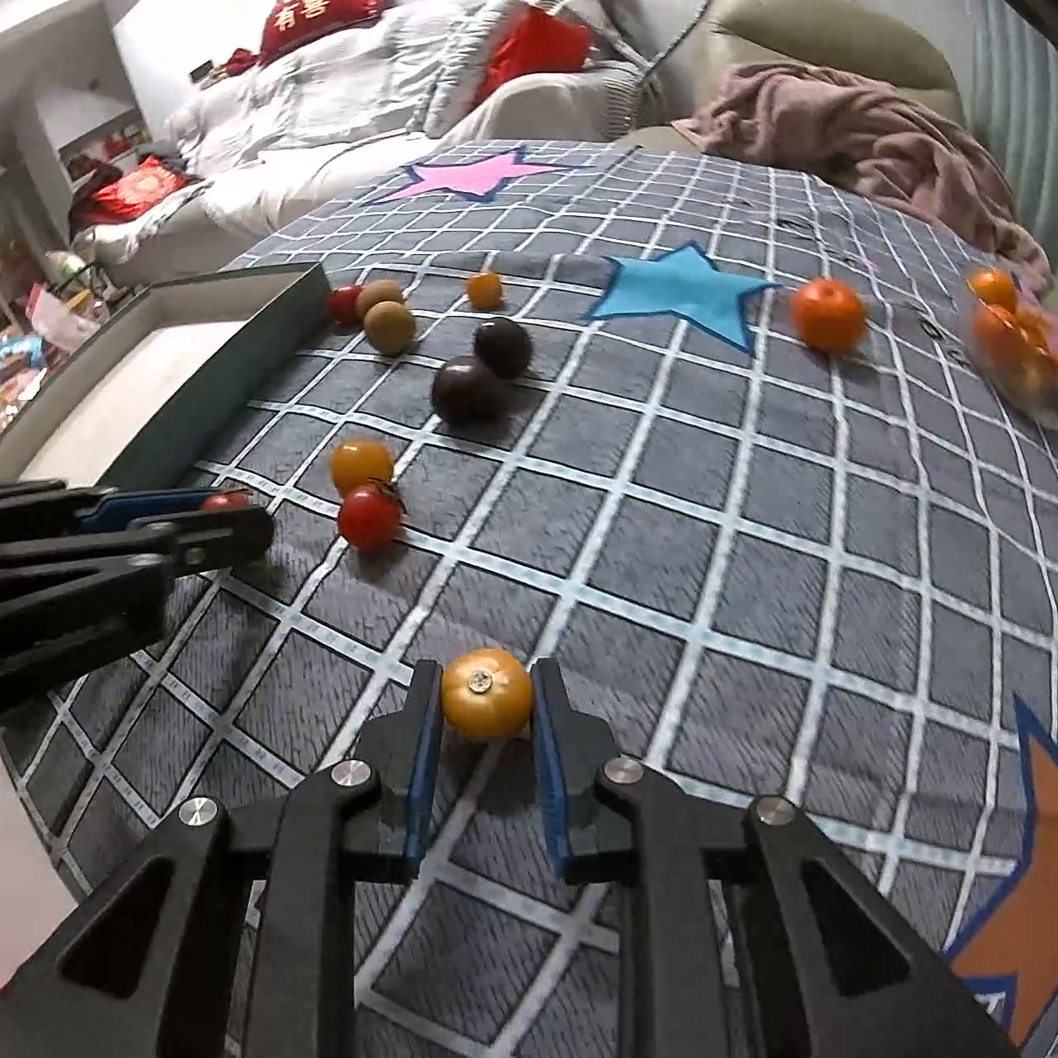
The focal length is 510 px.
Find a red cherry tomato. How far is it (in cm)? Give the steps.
Pixel: (369, 512)
Endpoints: (355, 546), (382, 488)
Apparent size = √((382 − 355)² + (546 − 488)²) = 64 px
Actual size ≈ 2.1 cm
Depth = focal length × actual size ÷ apparent size = 510 × 2.1 ÷ 64 = 16.7 cm
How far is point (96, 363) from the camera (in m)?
0.295
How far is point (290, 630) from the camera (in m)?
0.156
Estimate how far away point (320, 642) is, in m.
0.151
